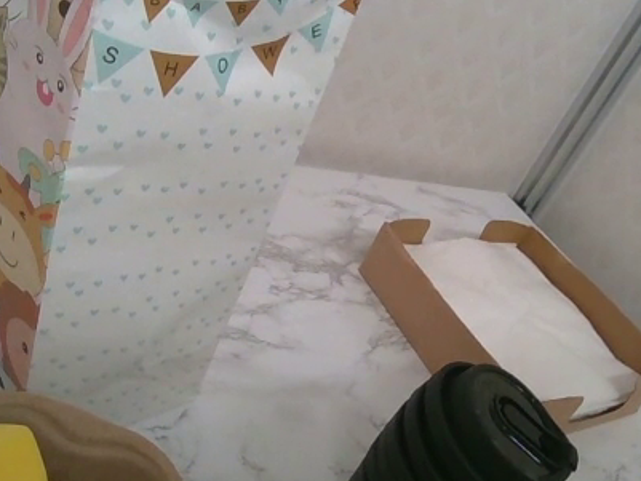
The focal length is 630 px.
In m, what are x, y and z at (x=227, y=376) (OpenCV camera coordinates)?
(-0.060, 0.089, 0.410)

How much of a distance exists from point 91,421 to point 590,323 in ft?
1.632

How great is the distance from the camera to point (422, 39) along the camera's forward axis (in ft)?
2.208

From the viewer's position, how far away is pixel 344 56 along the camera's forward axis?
0.653 m

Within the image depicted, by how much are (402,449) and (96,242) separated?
17.6 cm

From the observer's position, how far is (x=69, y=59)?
20.1 cm

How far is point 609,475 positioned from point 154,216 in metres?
0.409

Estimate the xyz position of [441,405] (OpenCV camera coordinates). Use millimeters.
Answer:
(59, 80, 300)

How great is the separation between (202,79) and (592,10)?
0.661 m

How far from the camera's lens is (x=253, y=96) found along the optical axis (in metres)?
0.251

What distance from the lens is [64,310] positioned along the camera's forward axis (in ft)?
0.850

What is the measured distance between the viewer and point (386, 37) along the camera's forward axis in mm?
654

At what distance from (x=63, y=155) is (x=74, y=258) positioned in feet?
0.155

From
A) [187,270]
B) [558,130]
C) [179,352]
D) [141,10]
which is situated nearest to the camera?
[141,10]

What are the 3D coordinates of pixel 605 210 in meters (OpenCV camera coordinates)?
(0.379, -0.040, 0.817)

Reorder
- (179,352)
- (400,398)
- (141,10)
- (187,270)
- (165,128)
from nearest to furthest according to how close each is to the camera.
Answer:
(141,10)
(165,128)
(187,270)
(179,352)
(400,398)

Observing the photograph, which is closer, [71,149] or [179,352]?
[71,149]

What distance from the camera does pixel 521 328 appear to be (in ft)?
1.729

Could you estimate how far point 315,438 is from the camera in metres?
0.394

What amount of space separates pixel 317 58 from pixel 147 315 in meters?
0.140

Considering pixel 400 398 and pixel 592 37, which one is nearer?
pixel 400 398

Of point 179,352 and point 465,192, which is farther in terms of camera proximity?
point 465,192

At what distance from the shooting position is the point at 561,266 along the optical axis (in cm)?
62.6
